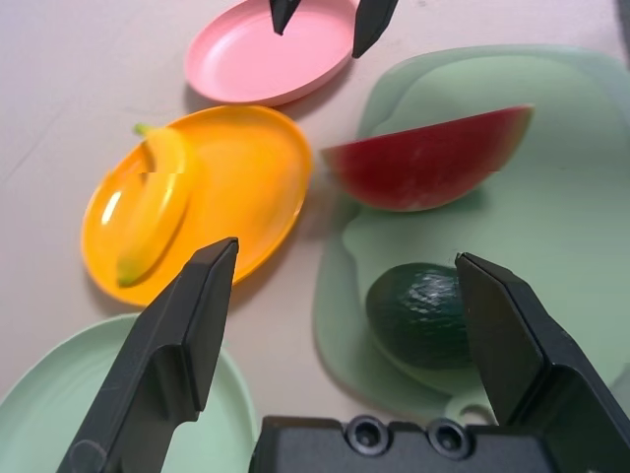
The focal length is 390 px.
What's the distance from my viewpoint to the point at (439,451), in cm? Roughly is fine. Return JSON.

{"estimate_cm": 6}

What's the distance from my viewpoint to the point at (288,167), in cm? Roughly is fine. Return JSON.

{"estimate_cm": 33}

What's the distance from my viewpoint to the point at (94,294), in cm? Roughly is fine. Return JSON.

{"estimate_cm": 32}

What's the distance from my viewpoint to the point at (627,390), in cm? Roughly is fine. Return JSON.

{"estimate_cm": 19}

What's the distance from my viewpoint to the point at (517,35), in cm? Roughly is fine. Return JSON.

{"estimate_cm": 35}

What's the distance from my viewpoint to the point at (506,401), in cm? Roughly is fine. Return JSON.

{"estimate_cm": 9}

